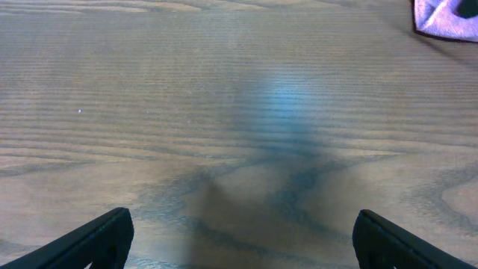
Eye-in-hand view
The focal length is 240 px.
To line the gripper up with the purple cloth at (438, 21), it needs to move 8.2 in to the right.
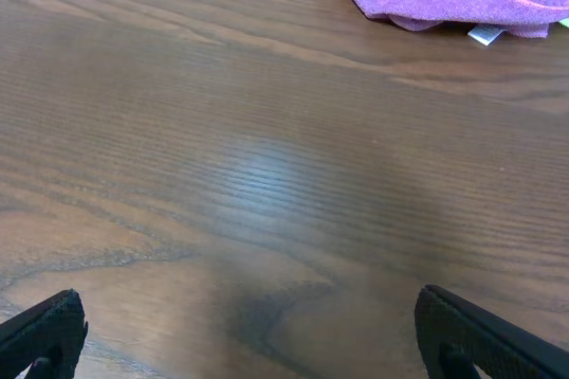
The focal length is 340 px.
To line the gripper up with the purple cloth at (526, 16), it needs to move 9.1 in to the right.
